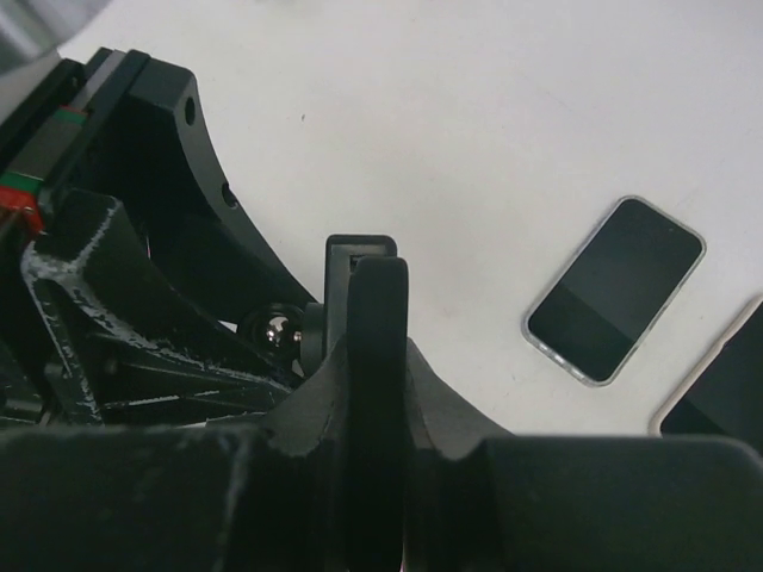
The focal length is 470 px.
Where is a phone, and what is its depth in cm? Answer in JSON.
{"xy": [615, 286], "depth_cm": 34.9}
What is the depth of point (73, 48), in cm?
47.2
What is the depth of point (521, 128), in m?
0.409
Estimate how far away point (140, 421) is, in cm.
14.8
